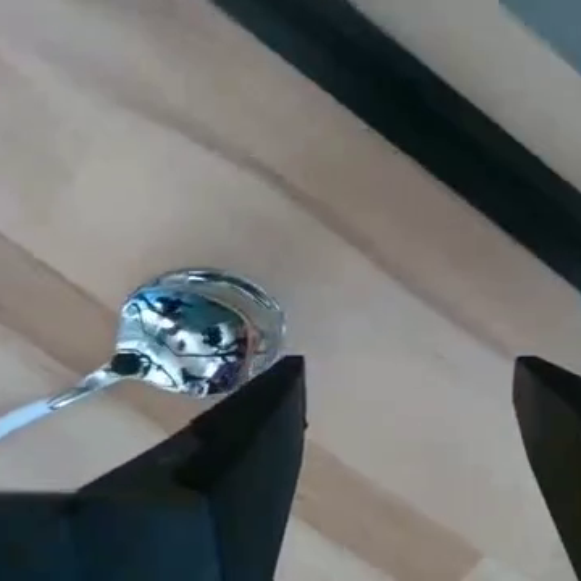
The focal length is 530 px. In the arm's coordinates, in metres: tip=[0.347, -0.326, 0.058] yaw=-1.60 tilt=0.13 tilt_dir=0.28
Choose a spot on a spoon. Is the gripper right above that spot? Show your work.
Spoon: at (199, 339)
Where the gripper would land: (408, 308)
Error right in the image ≈ -0.062 m
Error up in the image ≈ -0.007 m
Image right, in the arm's axes = (cos(yaw), sin(yaw)) = (cos(-1.60), sin(-1.60)) = (-0.029, -1.000)
Image up, in the arm's axes = (-sin(yaw), cos(yaw)) = (1.000, -0.029)
Move = error right · image right + error up · image up = -0.062 · (-0.029, -1.000) + (-0.007) · (1.000, -0.029) = (-0.005, 0.062) m
Target = tip + move = (0.347, -0.326) + (-0.005, 0.062) = (0.342, -0.264) m
Distance to move = √((-0.005)² + 0.062²) = 0.062 m
Lined up (within 0.02 m)? 0.062 ≥ 0.02, so no
